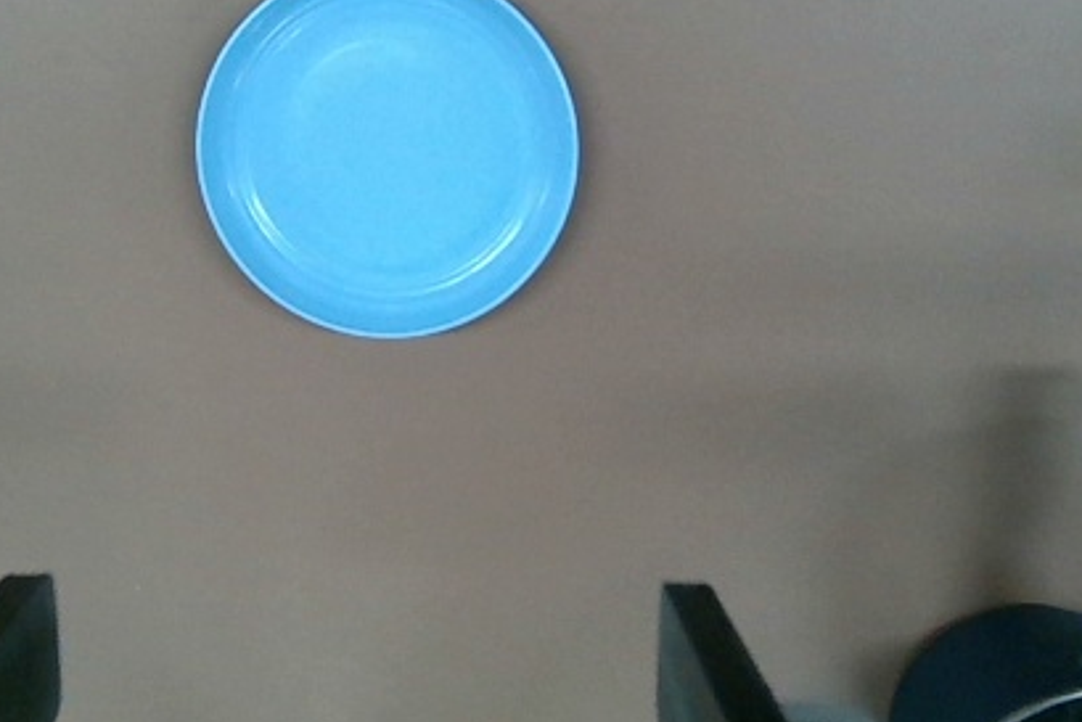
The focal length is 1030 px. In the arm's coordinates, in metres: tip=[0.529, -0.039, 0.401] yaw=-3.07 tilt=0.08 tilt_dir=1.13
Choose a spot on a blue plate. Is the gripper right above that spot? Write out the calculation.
Blue plate: pixel (390, 146)
Where the gripper would land: (437, 206)
Error right in the image ≈ -0.025 m
Error up in the image ≈ 0.033 m
Image right, in the arm's axes = (cos(yaw), sin(yaw)) = (cos(-3.07), sin(-3.07)) = (-0.997, -0.072)
Image up, in the arm's axes = (-sin(yaw), cos(yaw)) = (0.072, -0.997)
Move = error right × image right + error up × image up = -0.025 × (-0.997, -0.072) + 0.033 × (0.072, -0.997) = (0.027, -0.031) m
New position = tip + move = (0.529, -0.039) + (0.027, -0.031) = (0.556, -0.070) m
Length of the move = √(0.027² + (-0.031)²) = 0.041 m
Lined up (within 0.02 m)? 0.041 ≥ 0.02, so no
